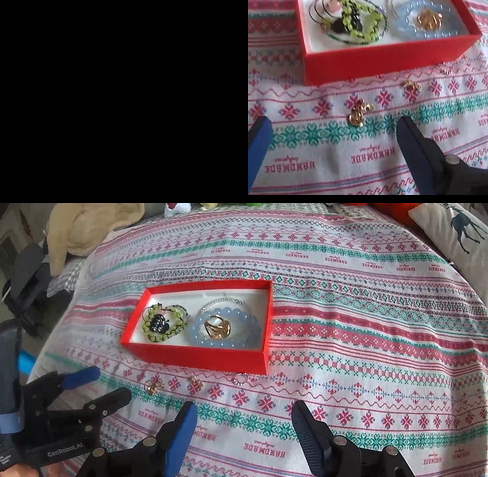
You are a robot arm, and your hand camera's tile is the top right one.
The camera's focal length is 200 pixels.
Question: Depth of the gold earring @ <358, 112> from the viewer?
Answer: 180 mm

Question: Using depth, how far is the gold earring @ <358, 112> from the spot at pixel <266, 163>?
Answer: 90 mm

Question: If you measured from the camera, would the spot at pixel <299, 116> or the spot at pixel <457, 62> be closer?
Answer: The spot at pixel <299, 116>

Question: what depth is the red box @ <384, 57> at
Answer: 166 mm

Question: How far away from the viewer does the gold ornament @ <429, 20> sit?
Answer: 191 mm

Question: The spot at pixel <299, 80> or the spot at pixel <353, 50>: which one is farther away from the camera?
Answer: The spot at pixel <299, 80>

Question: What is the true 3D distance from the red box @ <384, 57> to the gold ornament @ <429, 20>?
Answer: 71 mm

